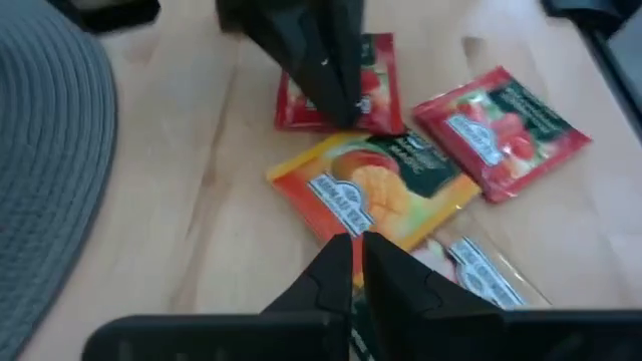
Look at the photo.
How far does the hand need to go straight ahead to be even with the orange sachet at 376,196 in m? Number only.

0.033

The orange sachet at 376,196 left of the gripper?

No.

